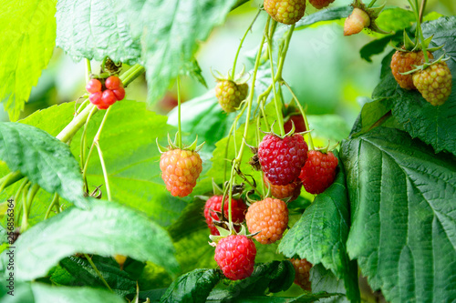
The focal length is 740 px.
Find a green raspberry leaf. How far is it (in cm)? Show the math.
Position in the image: (91, 239)
Edges: (2, 256), (166, 232)
Size in pixels = √((166 − 2)² + (256 − 232)²) = 166 px
Actual size ≈ 5.8 cm
Distance = focal length × actual size / size in pixels = 740 × 5.8 / 166 = 25.9 cm
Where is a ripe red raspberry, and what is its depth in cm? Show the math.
Position in the image: (282, 157)
Edges: (271, 183), (295, 134)
Size in pixels = √((295 − 271)² + (183 − 134)²) = 55 px
Actual size ≈ 2.3 cm
Distance = focal length × actual size / size in pixels = 740 × 2.3 / 55 = 30.9 cm
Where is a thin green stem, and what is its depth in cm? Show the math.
Position in the image: (274, 90)
Edges: (274, 21), (282, 136)
Size in pixels = √((282 − 274)² + (136 − 21)²) = 115 px
Actual size ≈ 4.9 cm
Distance = focal length × actual size / size in pixels = 740 × 4.9 / 115 = 31.5 cm
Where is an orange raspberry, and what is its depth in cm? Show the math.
Position in the image: (181, 170)
Edges: (180, 196), (181, 149)
Size in pixels = √((181 − 180)² + (196 − 149)²) = 47 px
Actual size ≈ 2.0 cm
Distance = focal length × actual size / size in pixels = 740 × 2.0 / 47 = 31.5 cm
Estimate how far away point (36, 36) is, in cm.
35.6
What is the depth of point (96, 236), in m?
0.257
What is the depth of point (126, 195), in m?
0.394
